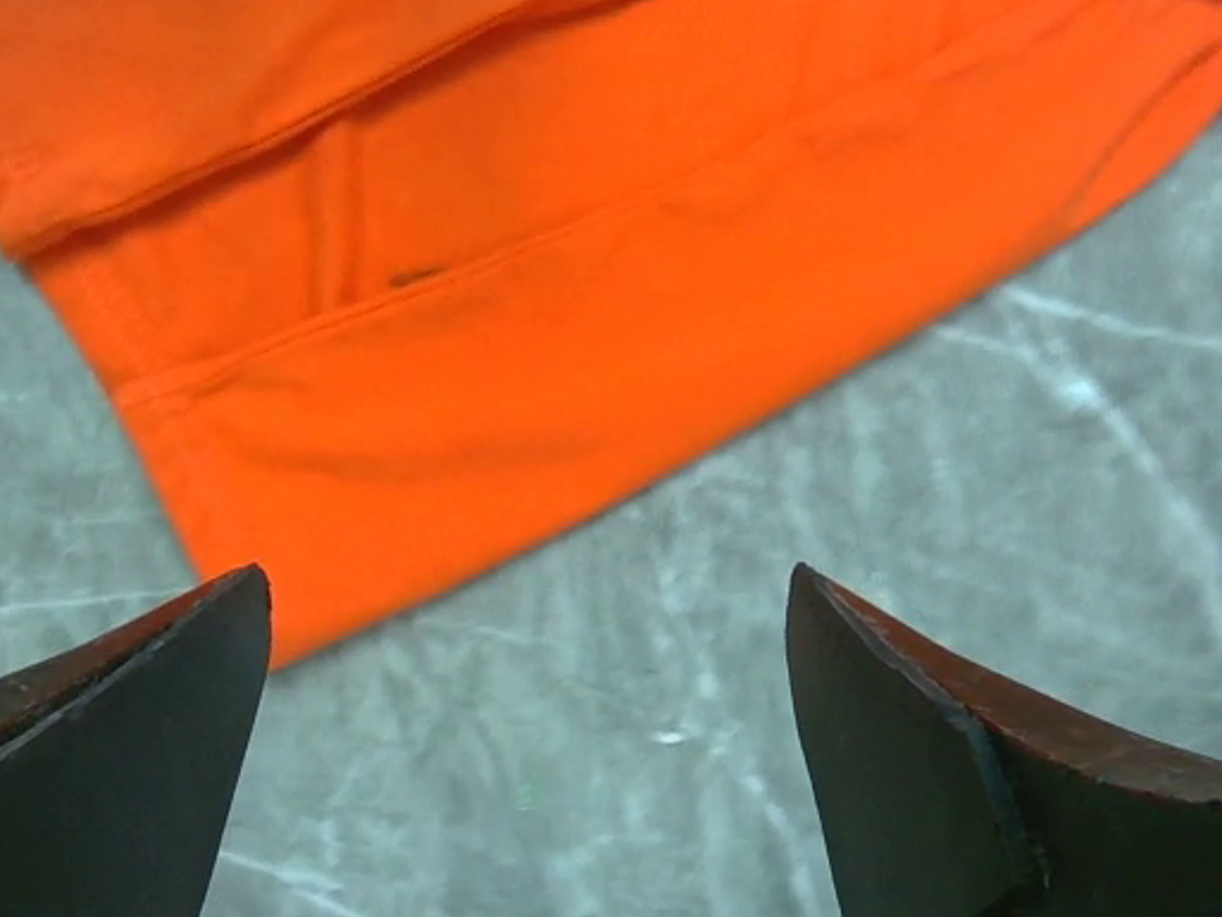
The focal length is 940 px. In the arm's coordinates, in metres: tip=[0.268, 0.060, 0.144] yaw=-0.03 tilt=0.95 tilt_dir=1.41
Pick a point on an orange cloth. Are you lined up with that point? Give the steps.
Orange cloth: pixel (432, 222)
Spot straight below the gripper: (464, 569)
Gap right in the image ≈ -0.010 m
Gap up in the image ≈ 0.105 m
Image right, in the arm's axes = (cos(yaw), sin(yaw)) = (cos(-0.03), sin(-0.03)) = (1.000, -0.030)
Image up, in the arm's axes = (-sin(yaw), cos(yaw)) = (0.030, 1.000)
Move = gap right × image right + gap up × image up = -0.010 × (1.000, -0.030) + 0.105 × (0.030, 1.000) = (-0.007, 0.105) m
Goal = tip + move = (0.268, 0.060) + (-0.007, 0.105) = (0.261, 0.165) m
Length of the move = √((-0.007)² + 0.105²) = 0.105 m
Lined up (within 0.02 m)? 0.105 ≥ 0.02, so no
